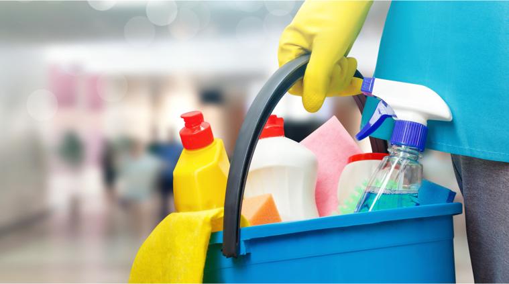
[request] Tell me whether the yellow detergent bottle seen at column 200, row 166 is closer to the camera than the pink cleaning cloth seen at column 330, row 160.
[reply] Yep.
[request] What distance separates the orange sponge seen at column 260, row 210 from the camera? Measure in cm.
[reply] 81.6 cm.
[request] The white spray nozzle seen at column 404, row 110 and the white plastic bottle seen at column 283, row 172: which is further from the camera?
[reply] The white plastic bottle.
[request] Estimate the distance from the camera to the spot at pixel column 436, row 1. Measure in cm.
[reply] 77.8 cm.
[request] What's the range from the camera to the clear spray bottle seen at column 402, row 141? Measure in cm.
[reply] 75.9 cm.
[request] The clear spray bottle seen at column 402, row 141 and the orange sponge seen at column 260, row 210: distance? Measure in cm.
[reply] 17.3 cm.
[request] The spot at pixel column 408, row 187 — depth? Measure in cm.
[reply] 79.1 cm.
